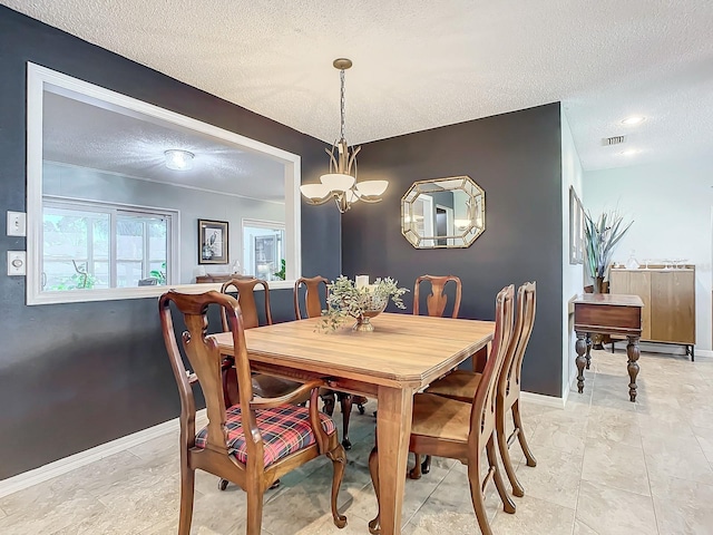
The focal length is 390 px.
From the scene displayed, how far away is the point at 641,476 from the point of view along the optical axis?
2.07m

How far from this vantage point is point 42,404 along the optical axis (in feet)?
6.99

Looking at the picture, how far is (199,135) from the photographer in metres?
3.03

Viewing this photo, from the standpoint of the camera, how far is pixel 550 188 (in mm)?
3244

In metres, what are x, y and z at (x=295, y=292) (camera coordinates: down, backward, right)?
(0.20, -3.01, -0.47)

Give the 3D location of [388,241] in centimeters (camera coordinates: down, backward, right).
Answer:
(-28, -418, 34)

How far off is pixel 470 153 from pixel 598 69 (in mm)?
1185

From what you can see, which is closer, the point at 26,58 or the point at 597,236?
the point at 26,58

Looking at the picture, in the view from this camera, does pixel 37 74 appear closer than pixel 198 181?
Yes

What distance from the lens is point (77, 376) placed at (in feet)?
7.46

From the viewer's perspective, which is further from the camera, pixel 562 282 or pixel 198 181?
pixel 198 181

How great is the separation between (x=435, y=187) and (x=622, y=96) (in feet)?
5.40

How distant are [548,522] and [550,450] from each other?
747 mm

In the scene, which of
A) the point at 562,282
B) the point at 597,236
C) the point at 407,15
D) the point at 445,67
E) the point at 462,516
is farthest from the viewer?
the point at 597,236

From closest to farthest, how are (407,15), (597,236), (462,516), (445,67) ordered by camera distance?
(462,516)
(407,15)
(445,67)
(597,236)

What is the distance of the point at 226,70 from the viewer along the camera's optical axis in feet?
8.72

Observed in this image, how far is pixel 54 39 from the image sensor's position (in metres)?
2.20

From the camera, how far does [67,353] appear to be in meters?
2.24

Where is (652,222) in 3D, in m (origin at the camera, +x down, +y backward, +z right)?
(-0.58, -4.97, 3.81)

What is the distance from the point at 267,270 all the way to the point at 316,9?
6.00m

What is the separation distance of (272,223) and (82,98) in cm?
516

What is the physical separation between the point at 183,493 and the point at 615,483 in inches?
83.2

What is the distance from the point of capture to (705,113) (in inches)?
134
